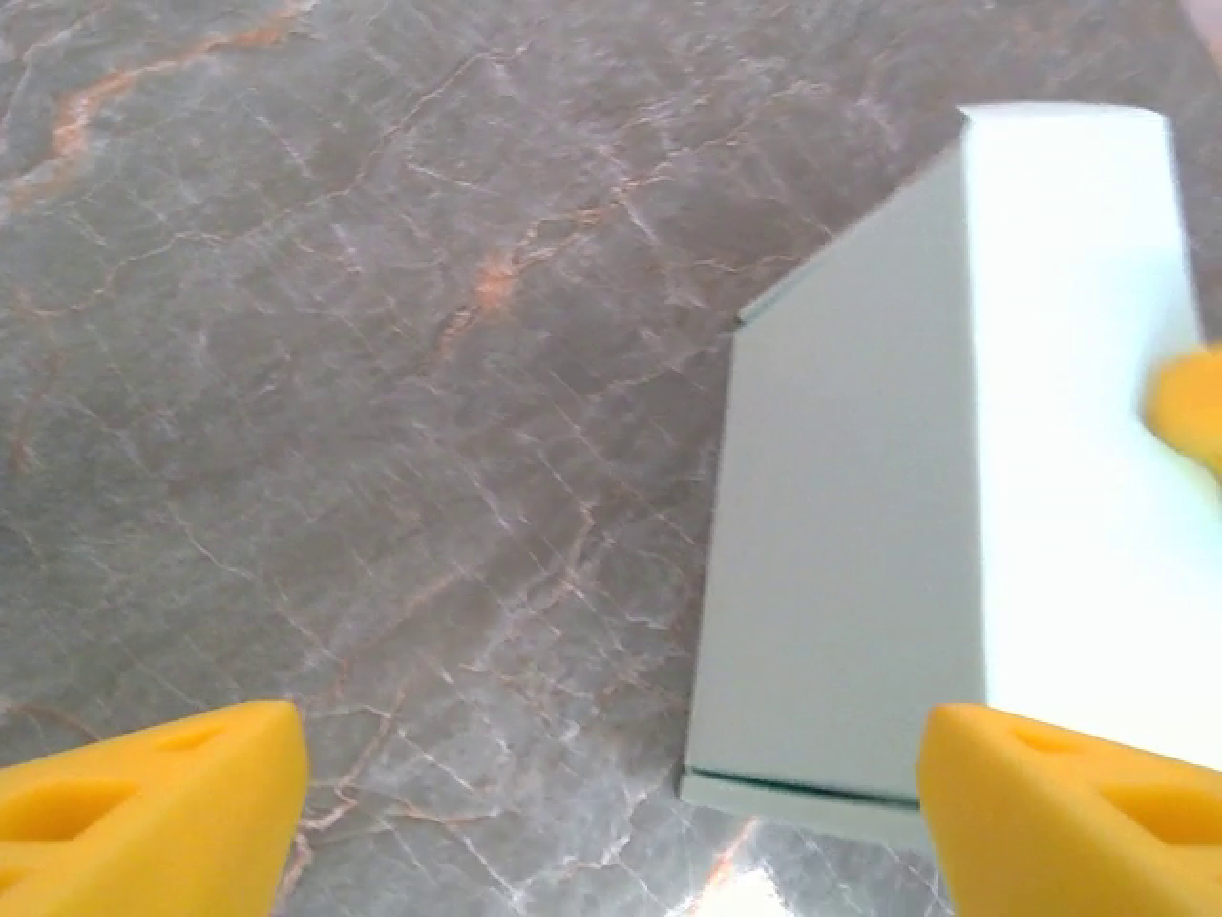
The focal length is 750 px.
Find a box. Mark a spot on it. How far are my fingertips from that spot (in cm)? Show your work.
Where the fingertips would meet: at (611, 738), depth: about 9.4 cm
Box: at (917, 497), depth: about 15.2 cm
Ahead = object depth - fingertip depth = 15.2 - 9.4 = 5.8 cm
Right of the fingertips: about 6.3 cm
Down from the fingertips: about -2.7 cm
Distance = sqrt(ahead^2 + right^2 + down^2) = sqrt(5.8^2 + 6.3^2 + (-2.7)^2) = 9.0 cm
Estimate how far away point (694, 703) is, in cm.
21.2
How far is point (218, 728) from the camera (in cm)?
8.1
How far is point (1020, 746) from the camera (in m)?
0.077
